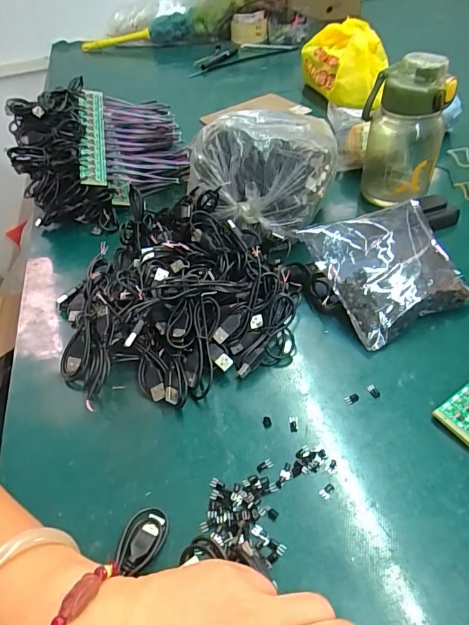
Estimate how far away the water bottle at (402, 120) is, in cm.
53.9
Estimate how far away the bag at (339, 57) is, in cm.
75.3
